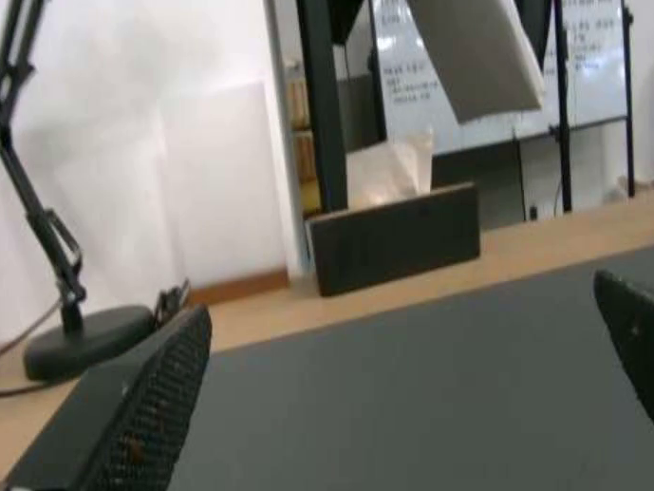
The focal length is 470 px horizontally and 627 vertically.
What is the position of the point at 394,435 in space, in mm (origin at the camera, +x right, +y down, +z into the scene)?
(45, 94, 300)

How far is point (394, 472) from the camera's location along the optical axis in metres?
0.270

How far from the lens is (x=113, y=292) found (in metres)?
0.751

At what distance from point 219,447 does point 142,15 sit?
571 mm

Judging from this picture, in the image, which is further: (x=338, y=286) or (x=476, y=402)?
(x=338, y=286)

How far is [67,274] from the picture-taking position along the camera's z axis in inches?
22.69

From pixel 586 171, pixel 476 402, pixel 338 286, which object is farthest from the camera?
pixel 586 171

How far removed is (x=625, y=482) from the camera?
233mm

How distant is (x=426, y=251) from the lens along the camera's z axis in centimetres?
62.1

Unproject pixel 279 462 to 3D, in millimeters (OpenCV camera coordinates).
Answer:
(-29, 103, 294)

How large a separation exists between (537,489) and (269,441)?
0.562 feet

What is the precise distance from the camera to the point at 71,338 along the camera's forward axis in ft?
1.762

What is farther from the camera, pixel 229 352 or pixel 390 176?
pixel 390 176

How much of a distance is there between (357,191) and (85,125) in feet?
1.358

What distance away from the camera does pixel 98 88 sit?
0.717 meters

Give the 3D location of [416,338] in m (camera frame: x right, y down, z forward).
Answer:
(0.084, 0.065, 0.427)

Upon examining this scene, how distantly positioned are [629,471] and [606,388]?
0.078m

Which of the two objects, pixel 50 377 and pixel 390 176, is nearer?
pixel 50 377

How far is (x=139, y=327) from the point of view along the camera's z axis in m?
0.564

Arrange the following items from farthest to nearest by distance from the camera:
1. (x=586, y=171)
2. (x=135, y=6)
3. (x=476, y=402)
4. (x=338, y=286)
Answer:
(x=586, y=171) > (x=135, y=6) > (x=338, y=286) > (x=476, y=402)

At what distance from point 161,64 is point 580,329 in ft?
2.077

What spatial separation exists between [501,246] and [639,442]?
42.6 centimetres

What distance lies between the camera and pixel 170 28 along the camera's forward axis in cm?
72.2
